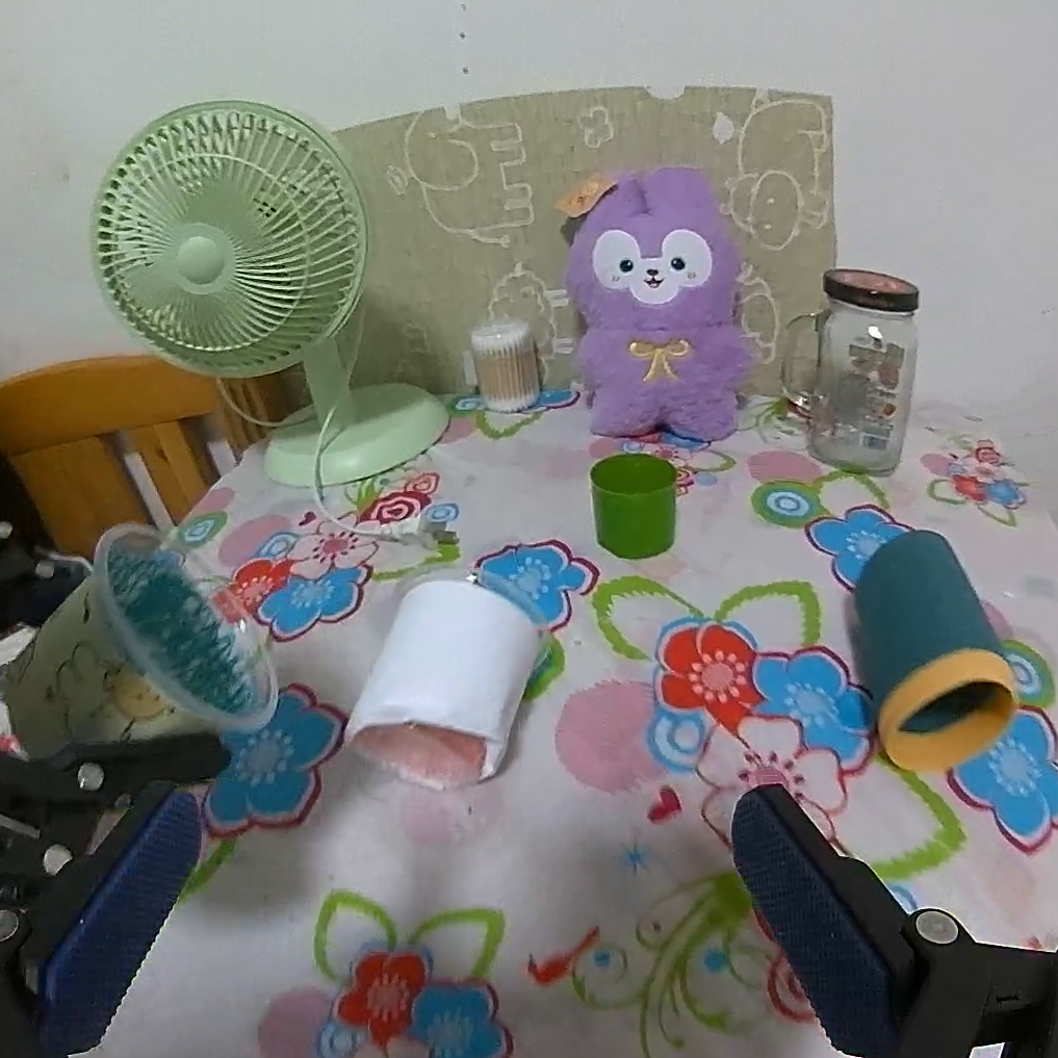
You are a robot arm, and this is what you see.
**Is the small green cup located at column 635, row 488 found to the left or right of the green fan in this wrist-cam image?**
Right.

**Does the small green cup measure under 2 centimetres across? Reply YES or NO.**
NO.

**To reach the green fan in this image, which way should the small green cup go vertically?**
Up.

